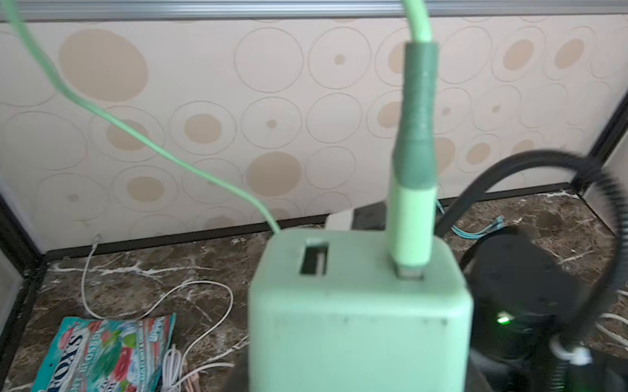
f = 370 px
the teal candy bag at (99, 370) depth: 56.4 centimetres.
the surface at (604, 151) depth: 80.2 centimetres.
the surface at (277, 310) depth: 6.6 centimetres.
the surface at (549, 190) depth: 84.9 centimetres.
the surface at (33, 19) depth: 47.8 centimetres.
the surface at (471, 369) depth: 8.5 centimetres.
